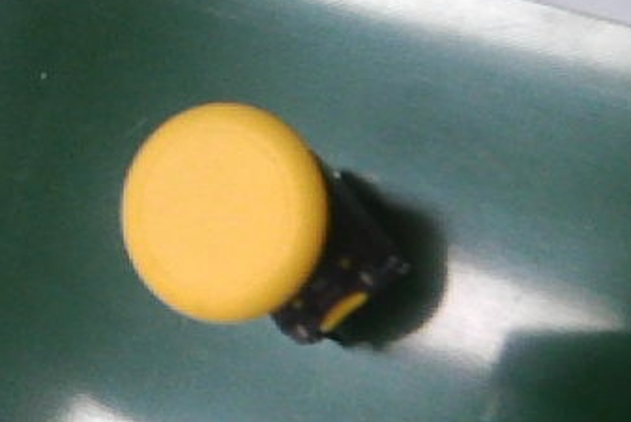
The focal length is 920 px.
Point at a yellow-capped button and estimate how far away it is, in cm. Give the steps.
Location: (227, 195)
Edge pixels: (224, 104), (224, 321)
Apparent size = 321 - 104 = 217 px
Real size: about 3.9 cm
Distance from the camera = focal length * real size / apparent size = 920 * 3.9 / 217 = 16.5 cm
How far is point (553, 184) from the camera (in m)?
0.219
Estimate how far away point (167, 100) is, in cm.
24.3
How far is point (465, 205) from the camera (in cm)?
22.4
